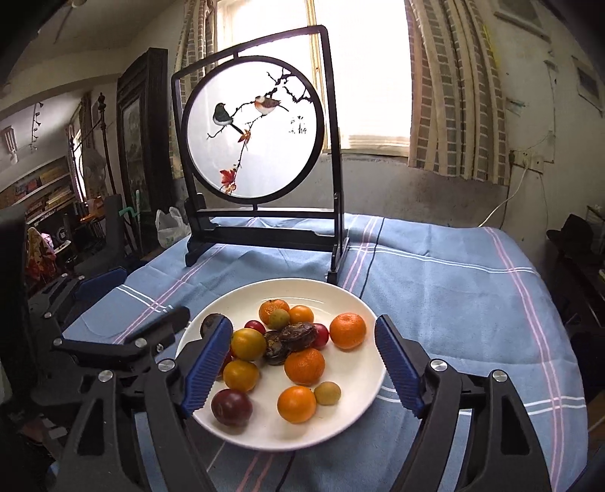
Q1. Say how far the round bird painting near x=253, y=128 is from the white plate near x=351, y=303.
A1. That's roughly 34.4 centimetres.

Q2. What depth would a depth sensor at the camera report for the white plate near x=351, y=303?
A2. That's 31.3 centimetres.

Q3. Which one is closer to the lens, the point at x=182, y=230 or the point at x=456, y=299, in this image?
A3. Closer: the point at x=456, y=299

